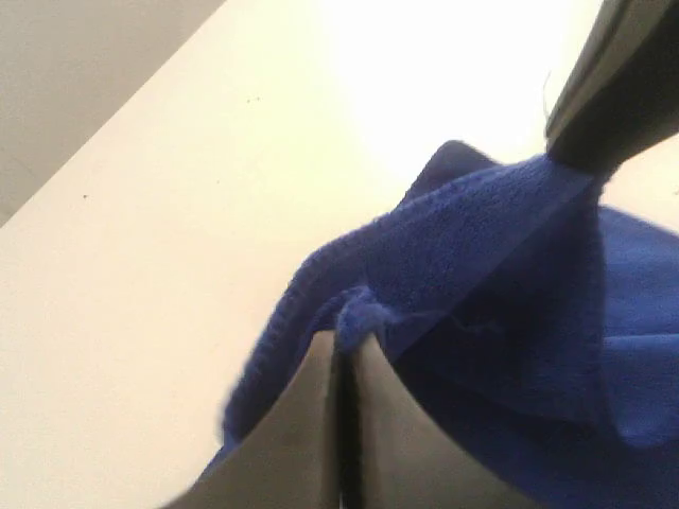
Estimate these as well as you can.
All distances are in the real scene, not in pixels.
<question>What's the length of the vector from pixel column 313, row 54 to pixel column 526, row 125? No need to be exact. Spell it out.</question>
<answer>one hundred fifty millimetres</answer>
<question>What depth would a depth sensor at the camera report for pixel column 112, row 362? No need to be exact. Spell it out.</question>
<answer>two hundred seventy-eight millimetres</answer>
<question>Range to pixel column 436, row 170? No need to be exact. Spell it out.</question>
<answer>two hundred sixty-seven millimetres</answer>
